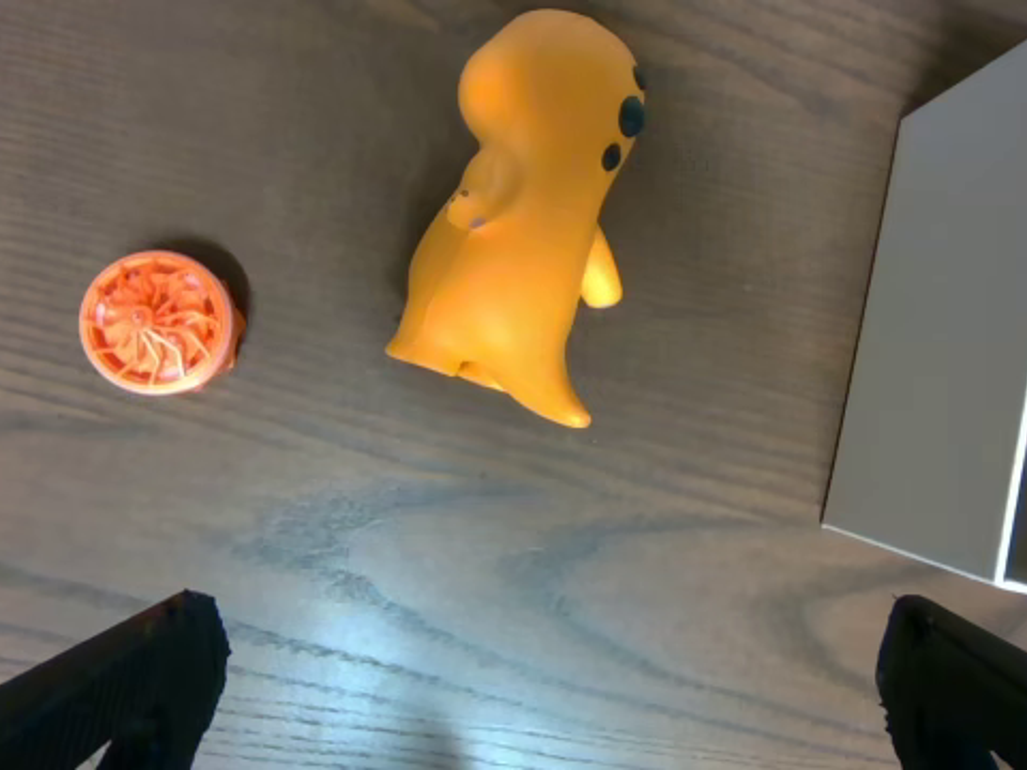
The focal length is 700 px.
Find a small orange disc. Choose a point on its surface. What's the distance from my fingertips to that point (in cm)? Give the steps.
Where the fingertips would meet: at (537, 632), depth: about 9.5 cm
Small orange disc: at (159, 311), depth: about 24.7 cm
Forward = object depth - fingertip depth = 24.7 - 9.5 = 15.2 cm
Right of the fingertips: about -13.6 cm
Down from the fingertips: about -6.0 cm
Straight-line distance = sqrt(forward^2 + right^2 + down^2) = sqrt(15.2^2 + (-13.6)^2 + (-6.0)^2) = 21.3 cm
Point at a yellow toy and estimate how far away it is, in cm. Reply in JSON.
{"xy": [510, 257], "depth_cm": 22.1}
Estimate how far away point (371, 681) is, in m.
0.279
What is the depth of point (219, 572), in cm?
27.2
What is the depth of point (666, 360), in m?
0.296
